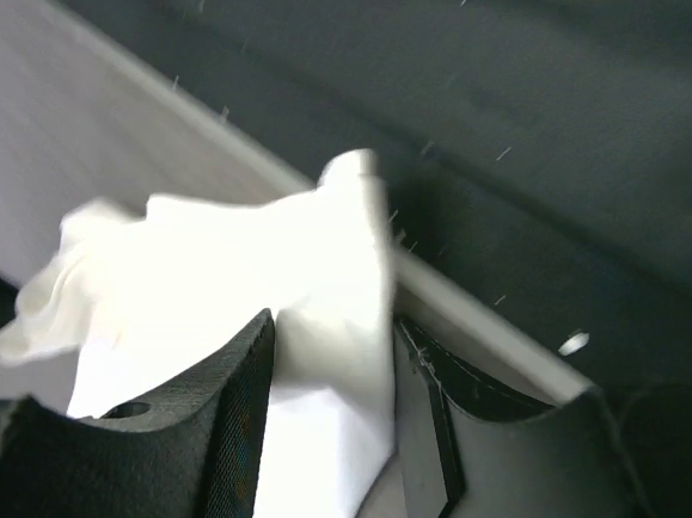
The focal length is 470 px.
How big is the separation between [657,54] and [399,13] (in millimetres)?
71

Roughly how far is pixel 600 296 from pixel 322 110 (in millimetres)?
109

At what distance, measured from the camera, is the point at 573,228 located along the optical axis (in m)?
0.120

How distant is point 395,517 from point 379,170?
0.124 m

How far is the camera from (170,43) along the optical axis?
0.724 ft

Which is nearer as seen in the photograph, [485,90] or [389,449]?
[485,90]

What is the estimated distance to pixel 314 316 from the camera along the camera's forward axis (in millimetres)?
144

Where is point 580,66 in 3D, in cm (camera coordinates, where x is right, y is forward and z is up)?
(5.6, 11.1, 4.6)

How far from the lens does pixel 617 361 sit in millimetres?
122

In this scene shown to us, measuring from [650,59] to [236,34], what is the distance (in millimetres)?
148

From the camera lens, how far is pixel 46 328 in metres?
0.211

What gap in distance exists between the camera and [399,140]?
15.0cm

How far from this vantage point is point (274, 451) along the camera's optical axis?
7.20 inches

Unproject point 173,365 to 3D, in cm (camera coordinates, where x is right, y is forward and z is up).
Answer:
(-7.6, 20.5, -4.7)

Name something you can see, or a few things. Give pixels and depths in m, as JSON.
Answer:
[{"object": "dark mat", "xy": [537, 118], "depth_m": 0.119}]

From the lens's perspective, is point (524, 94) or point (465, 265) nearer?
point (524, 94)

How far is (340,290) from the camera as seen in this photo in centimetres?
14.1

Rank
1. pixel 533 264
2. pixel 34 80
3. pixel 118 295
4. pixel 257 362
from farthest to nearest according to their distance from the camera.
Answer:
pixel 34 80 → pixel 118 295 → pixel 533 264 → pixel 257 362
